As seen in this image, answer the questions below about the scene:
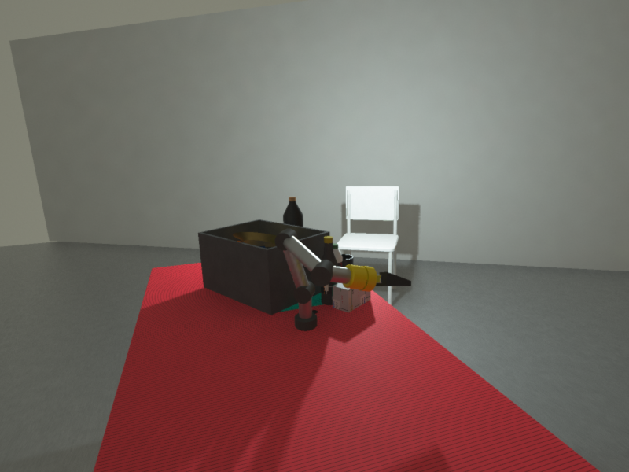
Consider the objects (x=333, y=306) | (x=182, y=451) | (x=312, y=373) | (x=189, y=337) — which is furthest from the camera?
(x=333, y=306)

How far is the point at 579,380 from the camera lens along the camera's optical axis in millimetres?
1977

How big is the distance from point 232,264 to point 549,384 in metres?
1.71

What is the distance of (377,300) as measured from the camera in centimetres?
136.0

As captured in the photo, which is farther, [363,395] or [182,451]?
[363,395]

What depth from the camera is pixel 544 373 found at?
204.4 centimetres

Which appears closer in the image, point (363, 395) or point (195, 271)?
point (363, 395)

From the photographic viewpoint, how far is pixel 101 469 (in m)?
0.69

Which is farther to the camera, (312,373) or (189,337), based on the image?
(189,337)

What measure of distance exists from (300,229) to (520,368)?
4.888 ft

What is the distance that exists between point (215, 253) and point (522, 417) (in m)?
1.05

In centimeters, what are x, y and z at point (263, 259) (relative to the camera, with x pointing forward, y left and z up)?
(123.2, 16.0, -7.3)

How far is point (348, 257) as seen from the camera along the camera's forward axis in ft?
5.23

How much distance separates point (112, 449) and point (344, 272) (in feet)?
1.98

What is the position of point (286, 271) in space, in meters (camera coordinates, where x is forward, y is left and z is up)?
(1.287, 0.092, -0.118)

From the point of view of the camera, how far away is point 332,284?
1308mm

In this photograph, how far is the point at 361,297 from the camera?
4.316 feet

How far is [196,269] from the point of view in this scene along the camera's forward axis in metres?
1.75

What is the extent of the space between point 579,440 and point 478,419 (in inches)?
47.72

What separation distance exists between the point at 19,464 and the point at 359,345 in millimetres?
1528

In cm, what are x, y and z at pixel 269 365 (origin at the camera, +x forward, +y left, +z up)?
(98.6, 11.4, -32.7)

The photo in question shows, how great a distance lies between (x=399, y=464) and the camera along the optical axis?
675mm

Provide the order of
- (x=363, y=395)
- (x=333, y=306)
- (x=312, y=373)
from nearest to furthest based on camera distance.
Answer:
(x=363, y=395) < (x=312, y=373) < (x=333, y=306)
